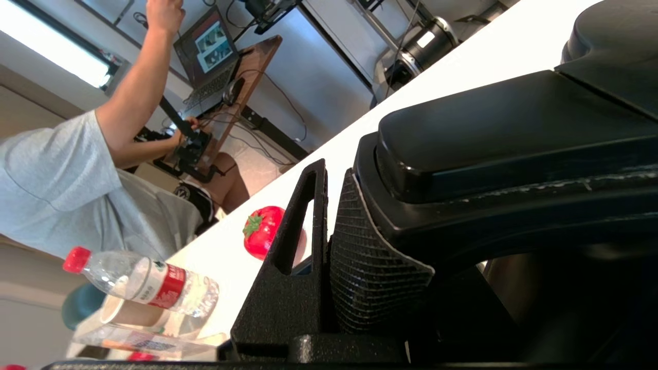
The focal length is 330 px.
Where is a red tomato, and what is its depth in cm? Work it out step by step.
Pixel: (263, 221)
Endpoints: (250, 253), (270, 206)
Apparent size = √((270 − 250)² + (253 − 206)²) = 51 px
Real size ≈ 6.9 cm
Distance from the camera = focal length × real size / apparent size = 330 × 6.9 / 51 = 44.6 cm
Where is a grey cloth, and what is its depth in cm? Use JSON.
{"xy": [74, 202], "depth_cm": 80.7}
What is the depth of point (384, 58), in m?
1.550
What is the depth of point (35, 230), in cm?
80.0
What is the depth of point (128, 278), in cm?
45.6
